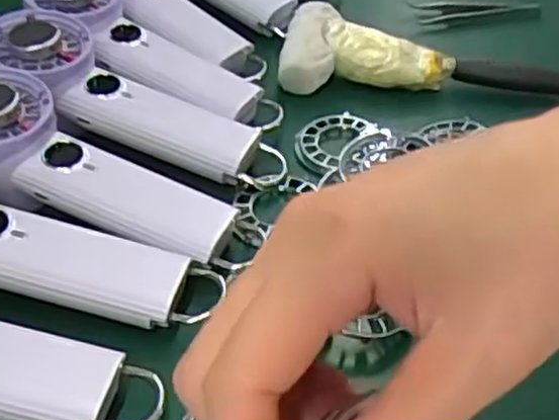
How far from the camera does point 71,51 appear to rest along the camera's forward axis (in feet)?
1.512

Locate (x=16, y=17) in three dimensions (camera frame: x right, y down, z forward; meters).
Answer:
(-0.163, -0.120, 0.468)

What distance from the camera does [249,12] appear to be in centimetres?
61.0

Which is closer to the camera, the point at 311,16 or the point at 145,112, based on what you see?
the point at 145,112

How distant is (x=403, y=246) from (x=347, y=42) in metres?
0.366

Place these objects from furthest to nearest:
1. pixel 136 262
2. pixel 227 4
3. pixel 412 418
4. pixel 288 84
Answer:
pixel 227 4
pixel 288 84
pixel 136 262
pixel 412 418

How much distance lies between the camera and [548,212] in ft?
0.584

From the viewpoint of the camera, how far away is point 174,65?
489mm

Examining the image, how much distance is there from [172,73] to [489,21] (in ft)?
0.932

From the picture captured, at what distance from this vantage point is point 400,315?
0.580 ft

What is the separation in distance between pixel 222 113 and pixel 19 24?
13.5 centimetres

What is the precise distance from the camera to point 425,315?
0.177m

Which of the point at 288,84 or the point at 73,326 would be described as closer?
the point at 73,326

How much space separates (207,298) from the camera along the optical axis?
0.384 metres

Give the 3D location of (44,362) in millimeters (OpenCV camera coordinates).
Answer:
(-102, 66, 332)

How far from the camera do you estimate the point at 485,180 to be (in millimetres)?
176

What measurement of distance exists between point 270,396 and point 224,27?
0.413 meters

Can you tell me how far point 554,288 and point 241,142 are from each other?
309mm

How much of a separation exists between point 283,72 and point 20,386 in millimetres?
274

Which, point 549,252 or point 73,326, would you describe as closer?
point 549,252

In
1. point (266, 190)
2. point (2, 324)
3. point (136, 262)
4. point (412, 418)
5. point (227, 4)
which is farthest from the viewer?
point (227, 4)

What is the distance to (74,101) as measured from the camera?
17.49 inches

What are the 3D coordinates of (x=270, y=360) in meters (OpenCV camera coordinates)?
(-0.002, 0.033, 0.164)
